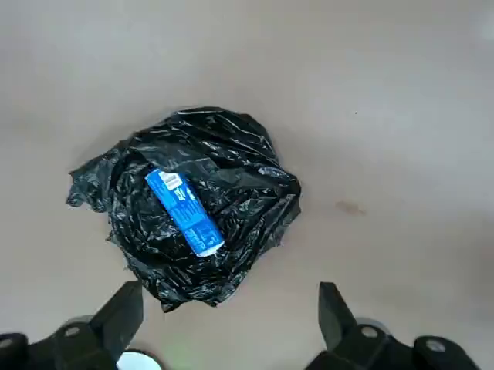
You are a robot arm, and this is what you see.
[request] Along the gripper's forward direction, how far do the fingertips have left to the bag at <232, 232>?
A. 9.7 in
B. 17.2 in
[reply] B
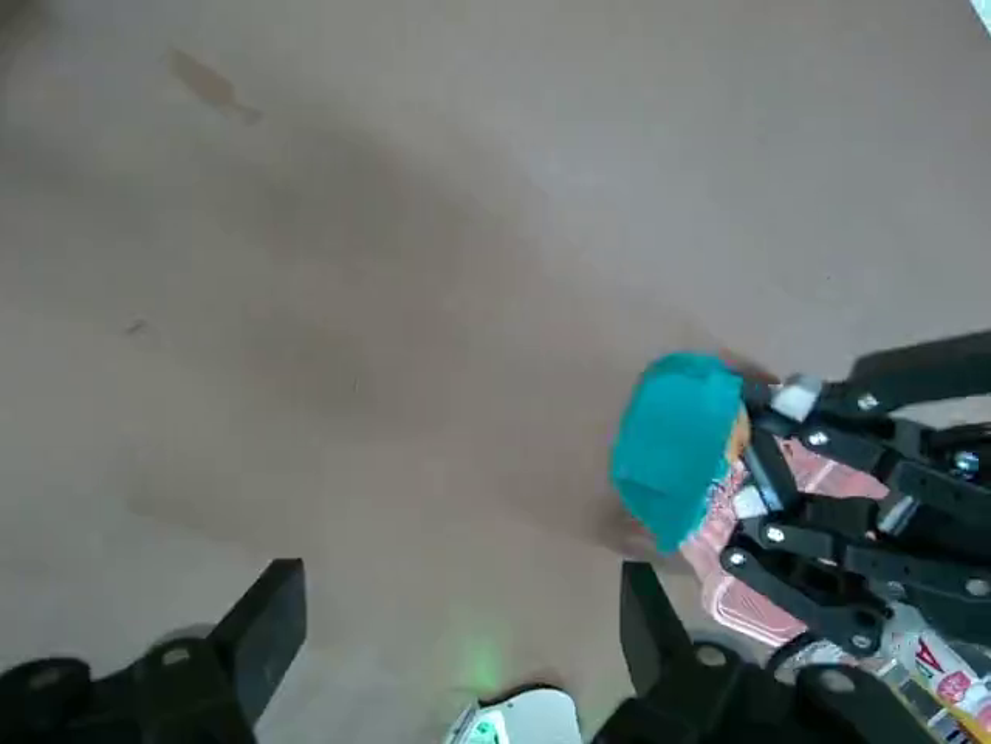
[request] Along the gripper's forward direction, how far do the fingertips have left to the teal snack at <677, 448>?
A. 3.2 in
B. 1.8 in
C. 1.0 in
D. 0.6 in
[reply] A
